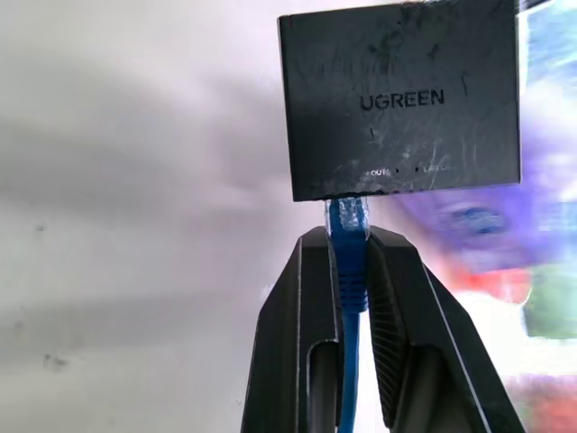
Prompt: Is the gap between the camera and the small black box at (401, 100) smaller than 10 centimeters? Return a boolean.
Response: true

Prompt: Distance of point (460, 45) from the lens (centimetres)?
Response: 7.3

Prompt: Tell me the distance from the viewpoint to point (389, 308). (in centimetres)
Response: 6.7

